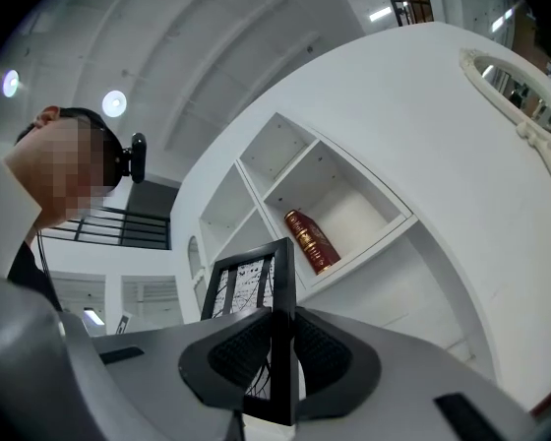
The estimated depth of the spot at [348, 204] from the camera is 53.4 centimetres.
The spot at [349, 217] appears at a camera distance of 52.4 centimetres.
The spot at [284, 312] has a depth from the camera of 10.6 centimetres.
